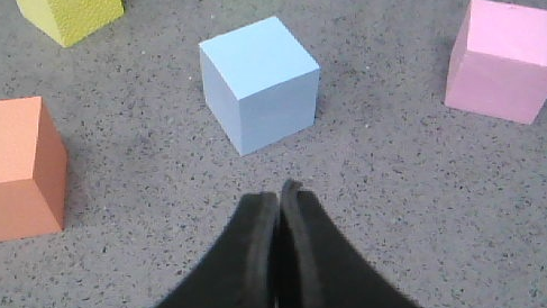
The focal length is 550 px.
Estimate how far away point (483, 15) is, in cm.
39.2
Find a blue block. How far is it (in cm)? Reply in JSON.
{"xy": [260, 75], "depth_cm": 34.8}
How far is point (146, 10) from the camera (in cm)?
48.1
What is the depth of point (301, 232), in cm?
10.0
